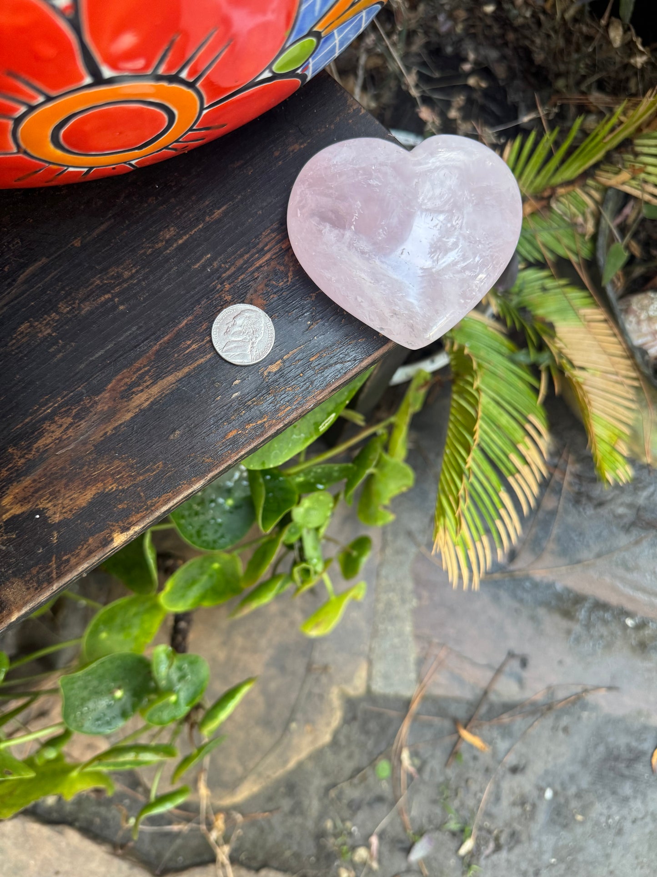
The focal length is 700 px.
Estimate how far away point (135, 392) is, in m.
0.22
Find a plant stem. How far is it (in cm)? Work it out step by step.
Location: (338, 447)
Endpoints: (284, 474), (394, 418)
Size in the image = √((394 - 284)² + (474 - 418)²) = 123 px
Actual size ≈ 6.1 cm
Distance = focal length · actual size / size in the image = 700 · 6.1 / 123 = 34.7 cm
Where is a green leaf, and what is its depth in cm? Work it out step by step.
Location: (304, 429)
Endpoints: (247, 468), (370, 370)
Size in the image = √((370 - 247)² + (468 - 370)²) = 157 px
Actual size ≈ 6.0 cm
Distance = focal length · actual size / size in the image = 700 · 6.0 / 157 = 26.8 cm
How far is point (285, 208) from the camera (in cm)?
23.5
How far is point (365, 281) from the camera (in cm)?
22.1
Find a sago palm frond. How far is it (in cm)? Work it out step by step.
Location: (486, 449)
Endpoints: (476, 586), (494, 323)
Size in the image = √((494 - 476)² + (586 - 323)²) = 264 px
Actual size ≈ 11.7 cm
Distance = focal length · actual size / size in the image = 700 · 11.7 / 264 = 31.0 cm
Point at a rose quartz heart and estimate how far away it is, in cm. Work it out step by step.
Location: (405, 230)
Endpoints: (287, 227), (519, 232)
Size in the image = √((519 - 287)² + (232 - 227)²) = 232 px
Actual size ≈ 7.4 cm
Distance = focal length · actual size / size in the image = 700 · 7.4 / 232 = 22.3 cm
